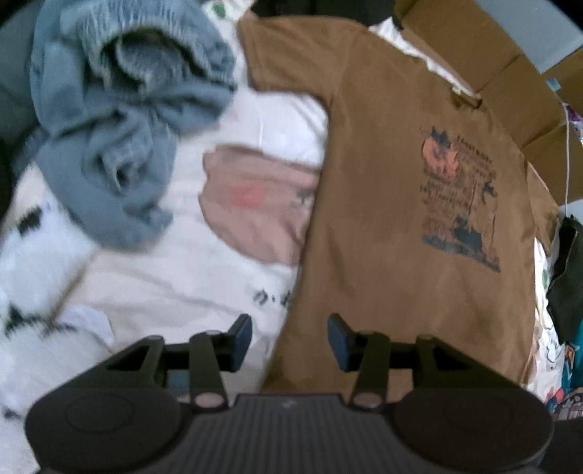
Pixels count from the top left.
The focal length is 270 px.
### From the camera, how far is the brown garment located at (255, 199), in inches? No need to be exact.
11 in

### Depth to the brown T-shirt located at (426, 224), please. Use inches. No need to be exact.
13 in

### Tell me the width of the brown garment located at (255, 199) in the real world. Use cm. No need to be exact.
12 cm

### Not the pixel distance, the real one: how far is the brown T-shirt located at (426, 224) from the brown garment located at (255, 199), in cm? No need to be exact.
23 cm

